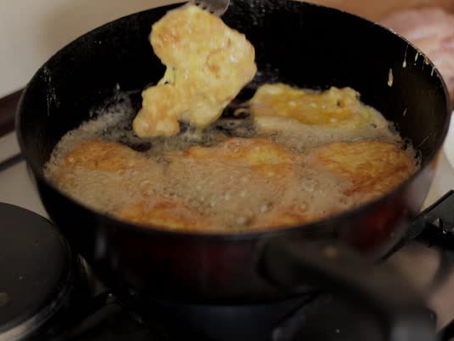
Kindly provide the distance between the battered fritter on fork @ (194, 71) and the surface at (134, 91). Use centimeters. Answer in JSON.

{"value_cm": 9.1}

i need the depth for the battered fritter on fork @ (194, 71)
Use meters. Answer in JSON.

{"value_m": 0.807}

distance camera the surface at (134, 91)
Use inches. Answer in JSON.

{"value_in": 34.8}

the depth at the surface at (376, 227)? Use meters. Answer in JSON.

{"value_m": 0.650}

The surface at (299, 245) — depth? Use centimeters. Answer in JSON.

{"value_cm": 61.1}

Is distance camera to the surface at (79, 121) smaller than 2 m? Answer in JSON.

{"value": true}

